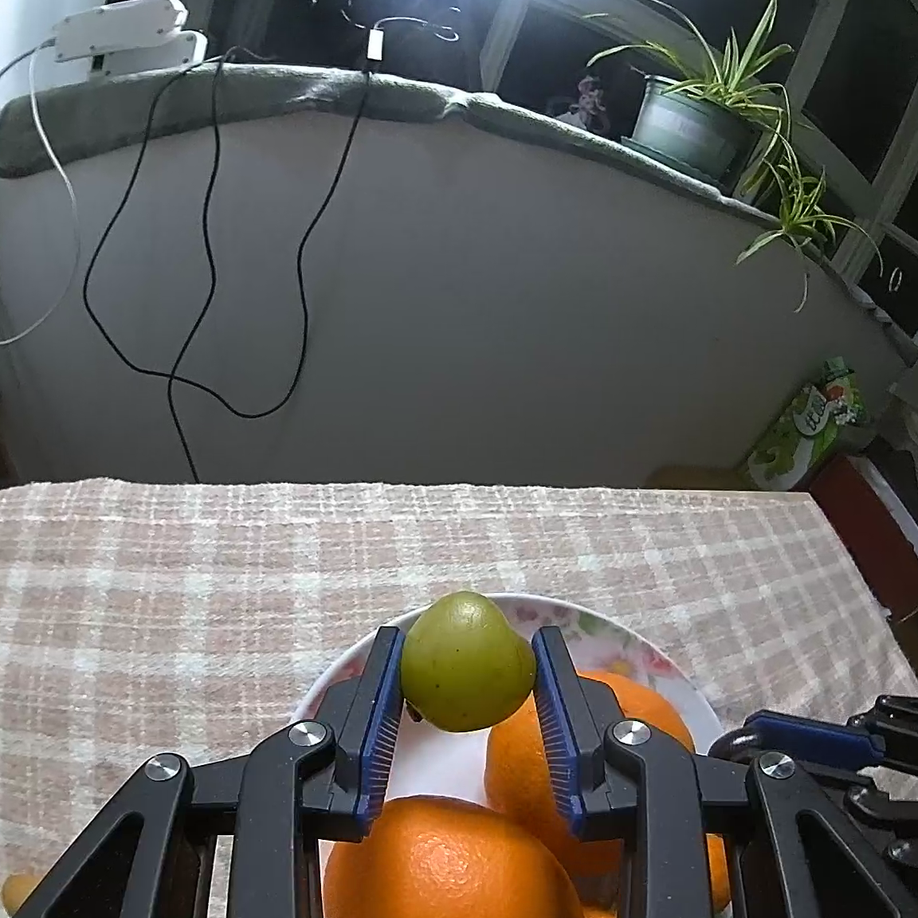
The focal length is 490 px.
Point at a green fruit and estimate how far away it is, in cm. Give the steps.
Pixel: (468, 669)
Edges: (417, 619), (511, 713)
Span in the image = √((511 − 417)² + (713 − 619)²) = 133 px
True span ≈ 3.0 cm
Depth = focal length × true span / span in the image = 490 × 3.0 / 133 = 11.1 cm
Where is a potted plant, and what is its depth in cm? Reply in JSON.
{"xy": [698, 123], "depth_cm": 38.2}
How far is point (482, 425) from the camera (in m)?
0.617
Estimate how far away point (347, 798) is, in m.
0.068
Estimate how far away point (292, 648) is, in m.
0.184
